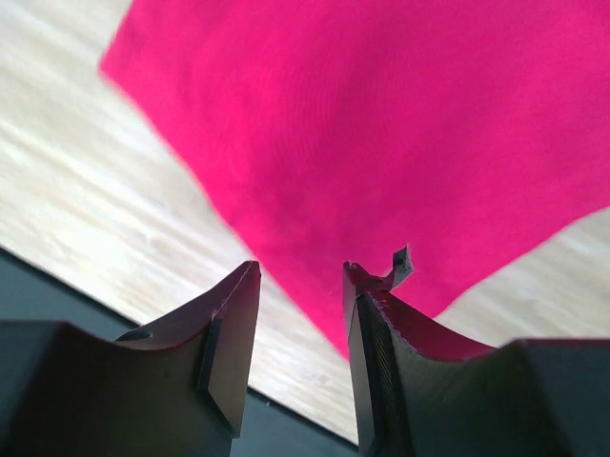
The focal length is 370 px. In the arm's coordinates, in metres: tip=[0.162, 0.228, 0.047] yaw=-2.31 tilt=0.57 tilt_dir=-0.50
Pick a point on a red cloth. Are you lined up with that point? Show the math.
Red cloth: at (355, 129)
Where the gripper would land: (311, 243)
Error right in the image ≈ 0.019 m
Error up in the image ≈ 0.054 m
Image right, in the arm's axes = (cos(yaw), sin(yaw)) = (cos(-2.31), sin(-2.31)) = (-0.674, -0.739)
Image up, in the arm's axes = (-sin(yaw), cos(yaw)) = (0.739, -0.674)
Move = error right * image right + error up * image up = 0.019 * (-0.674, -0.739) + 0.054 * (0.739, -0.674) = (0.027, -0.050) m
Goal = tip + move = (0.162, 0.228) + (0.027, -0.050) = (0.189, 0.178) m
Distance to move = sqrt(0.027^2 + (-0.050)^2) = 0.057 m
Lined up (within 0.02 m)? 0.057 >= 0.02, so no
